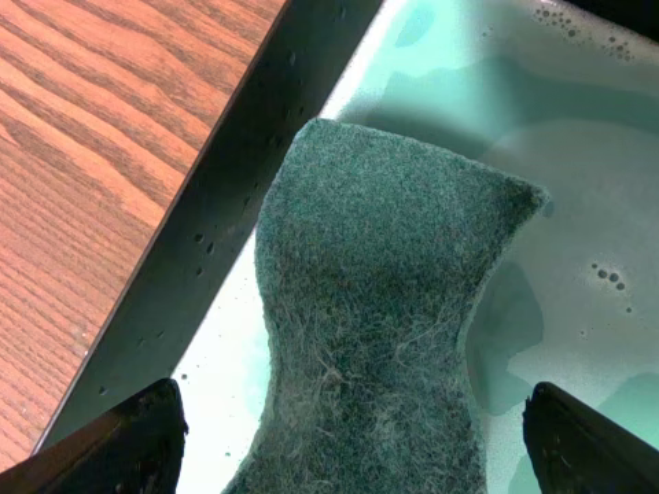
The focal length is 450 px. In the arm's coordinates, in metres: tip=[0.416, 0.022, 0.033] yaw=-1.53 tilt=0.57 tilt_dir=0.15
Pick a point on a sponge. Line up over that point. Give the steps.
Sponge: at (393, 218)
Spot straight below the gripper: (352, 400)
Offset right in the image ~ 0.010 m
Offset up in the image ~ 0.041 m
Image right, in the arm's axes = (cos(yaw), sin(yaw)) = (cos(-1.53), sin(-1.53)) = (0.041, -0.999)
Image up, in the arm's axes = (-sin(yaw), cos(yaw)) = (0.999, 0.041)
Move = offset right * image right + offset up * image up = 0.010 * (0.041, -0.999) + 0.041 * (0.999, 0.041) = (0.041, -0.008) m
Target = tip + move = (0.416, 0.022) + (0.041, -0.008) = (0.457, 0.014) m
Length of the move = sqrt(0.041**2 + (-0.008)**2) = 0.042 m
Lined up already (within 0.02 m)? 0.042 >= 0.02, so no
